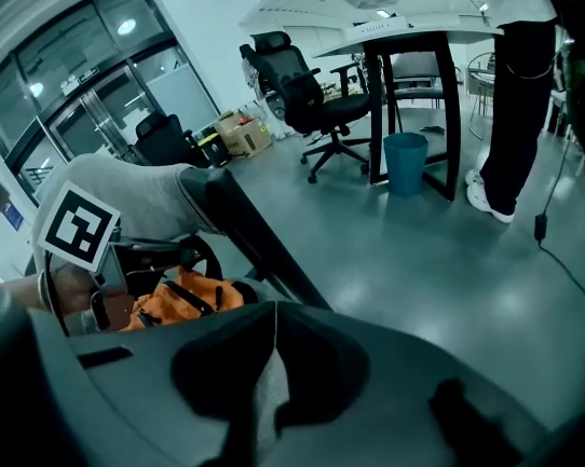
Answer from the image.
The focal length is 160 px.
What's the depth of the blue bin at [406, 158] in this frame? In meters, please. 0.621 m.
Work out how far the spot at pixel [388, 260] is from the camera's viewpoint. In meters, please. 0.644 m.
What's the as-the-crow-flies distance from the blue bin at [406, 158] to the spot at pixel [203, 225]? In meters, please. 0.829 m.
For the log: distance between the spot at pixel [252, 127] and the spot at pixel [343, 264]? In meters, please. 2.278 m.
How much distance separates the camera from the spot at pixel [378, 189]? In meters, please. 0.916 m.
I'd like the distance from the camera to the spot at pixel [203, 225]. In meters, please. 0.230 m.
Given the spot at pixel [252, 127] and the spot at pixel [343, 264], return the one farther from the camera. The spot at pixel [252, 127].
